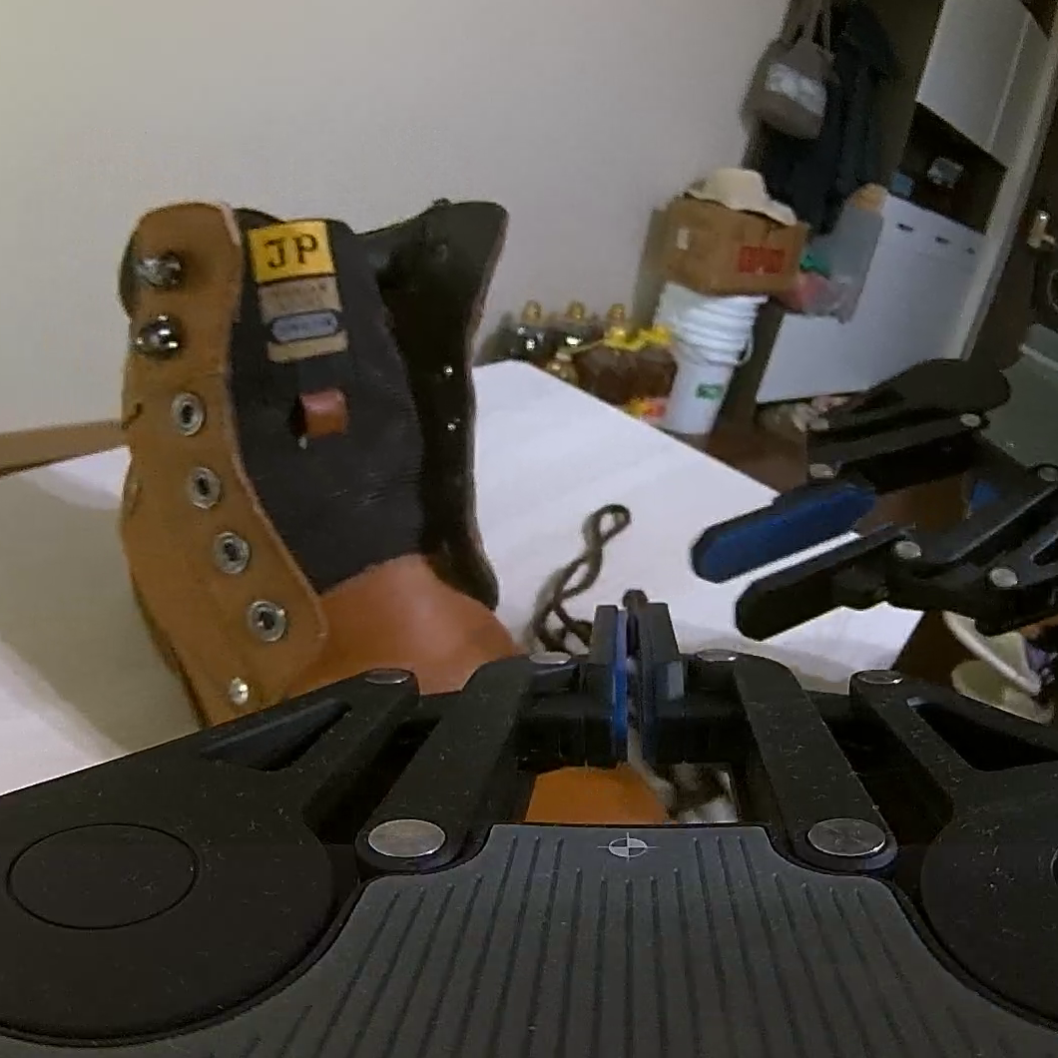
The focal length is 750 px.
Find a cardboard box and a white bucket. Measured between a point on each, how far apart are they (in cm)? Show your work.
Cardboard box: at (715, 249), depth ≈ 194.8 cm
White bucket: at (710, 329), depth ≈ 207.8 cm
Gap across the image ≈ 20.2 cm
Depth gap = 207.8 - 194.8 = 13.0 cm
Distance = √(gap across the image² + depth gap²) = √(20.2² + 13.0²) = 24.0 cm
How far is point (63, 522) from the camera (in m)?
0.289
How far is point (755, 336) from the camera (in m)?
2.262
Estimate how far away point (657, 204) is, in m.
2.073
